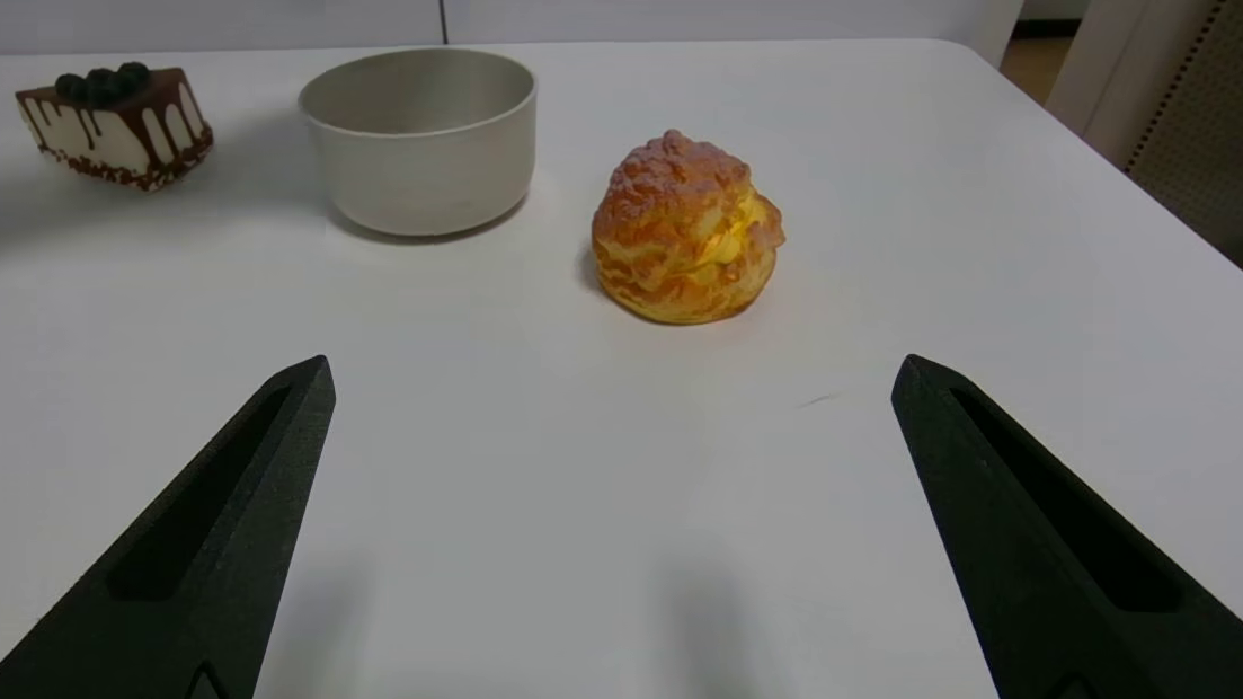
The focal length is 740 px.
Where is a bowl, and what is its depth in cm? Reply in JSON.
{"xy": [419, 114], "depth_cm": 42.8}
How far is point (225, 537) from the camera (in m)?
0.090
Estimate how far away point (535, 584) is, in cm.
23.3
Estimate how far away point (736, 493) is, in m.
0.257
